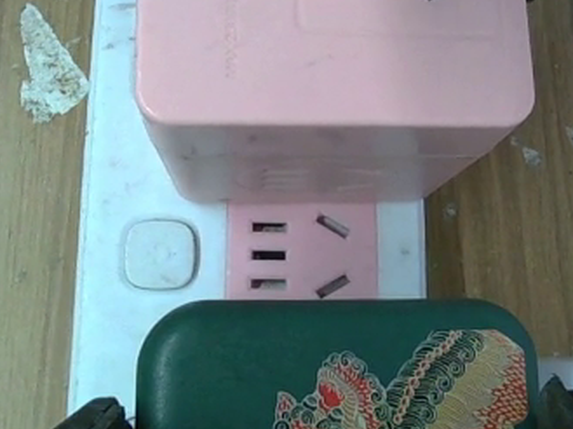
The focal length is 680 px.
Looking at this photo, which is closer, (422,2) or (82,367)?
(422,2)

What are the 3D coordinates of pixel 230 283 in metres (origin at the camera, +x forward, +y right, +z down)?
(0.149, -0.012, 0.015)

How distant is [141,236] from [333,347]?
7.2 centimetres

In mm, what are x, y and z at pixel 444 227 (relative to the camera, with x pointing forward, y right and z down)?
(186, 44, 4)

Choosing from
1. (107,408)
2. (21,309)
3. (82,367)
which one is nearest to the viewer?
(107,408)

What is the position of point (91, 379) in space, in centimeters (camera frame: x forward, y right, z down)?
(14.6, -4.1, 3.4)

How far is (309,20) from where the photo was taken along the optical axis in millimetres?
99

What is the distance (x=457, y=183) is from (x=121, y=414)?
0.126 m

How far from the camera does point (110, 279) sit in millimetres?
150

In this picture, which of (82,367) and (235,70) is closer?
(235,70)

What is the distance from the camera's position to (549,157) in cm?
19.0

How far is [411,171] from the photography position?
12.5cm

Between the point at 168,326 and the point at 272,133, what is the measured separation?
0.031 m

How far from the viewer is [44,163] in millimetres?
185

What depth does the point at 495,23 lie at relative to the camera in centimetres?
10.1

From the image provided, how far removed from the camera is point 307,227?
0.153 metres

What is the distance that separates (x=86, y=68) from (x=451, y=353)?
138 mm

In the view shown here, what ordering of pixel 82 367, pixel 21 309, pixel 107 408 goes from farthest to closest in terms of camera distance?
1. pixel 21 309
2. pixel 82 367
3. pixel 107 408

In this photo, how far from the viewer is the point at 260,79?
0.098m

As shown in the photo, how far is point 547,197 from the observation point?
0.188 metres
